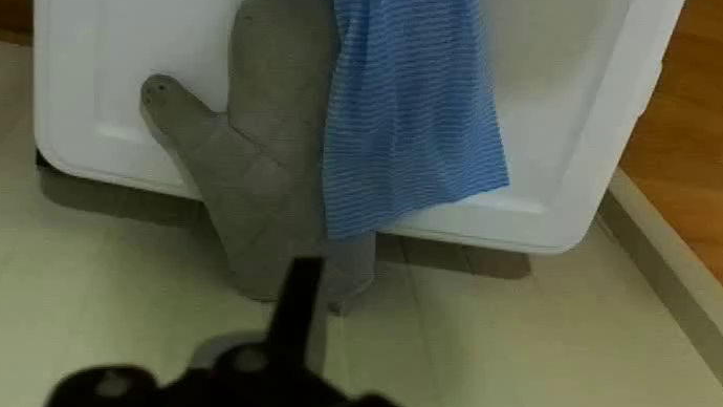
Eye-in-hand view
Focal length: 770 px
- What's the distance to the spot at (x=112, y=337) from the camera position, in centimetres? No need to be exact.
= 71
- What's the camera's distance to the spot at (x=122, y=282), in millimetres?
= 792
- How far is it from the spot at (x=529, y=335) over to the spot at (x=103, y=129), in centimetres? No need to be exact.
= 51
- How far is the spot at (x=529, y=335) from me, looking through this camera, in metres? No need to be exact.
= 0.88
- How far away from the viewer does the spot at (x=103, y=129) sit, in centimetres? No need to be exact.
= 75
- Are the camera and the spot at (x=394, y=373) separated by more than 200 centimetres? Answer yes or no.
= no
